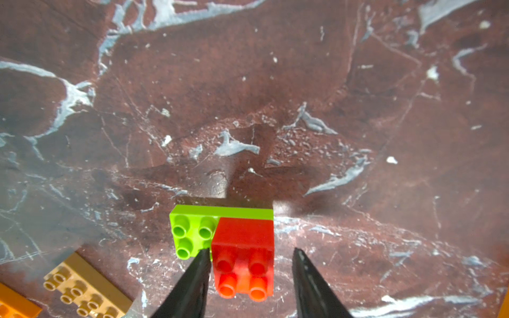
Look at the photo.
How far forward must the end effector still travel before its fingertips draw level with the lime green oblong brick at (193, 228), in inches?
About 0.5in along the axis.
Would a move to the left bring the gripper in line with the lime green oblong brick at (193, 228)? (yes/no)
yes
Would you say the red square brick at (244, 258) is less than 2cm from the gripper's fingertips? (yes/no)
yes
